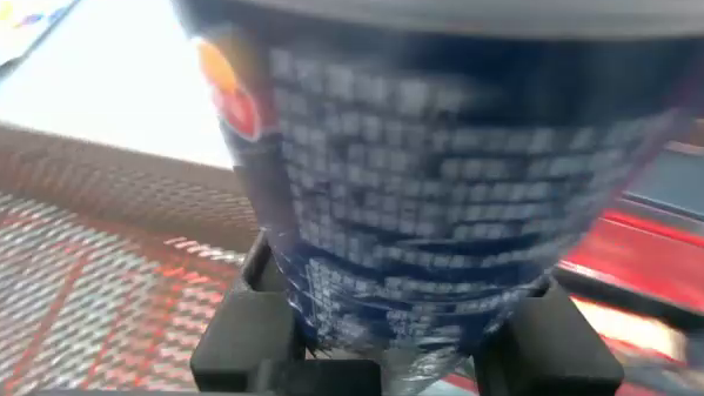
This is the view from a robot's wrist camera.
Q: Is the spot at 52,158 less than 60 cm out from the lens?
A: Yes
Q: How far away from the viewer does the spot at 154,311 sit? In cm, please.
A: Approximately 29 cm
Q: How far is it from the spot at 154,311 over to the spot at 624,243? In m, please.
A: Approximately 0.30 m
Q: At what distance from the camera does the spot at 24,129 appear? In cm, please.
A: Approximately 27 cm
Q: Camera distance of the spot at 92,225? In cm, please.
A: Approximately 31 cm
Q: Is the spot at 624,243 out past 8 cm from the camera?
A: Yes
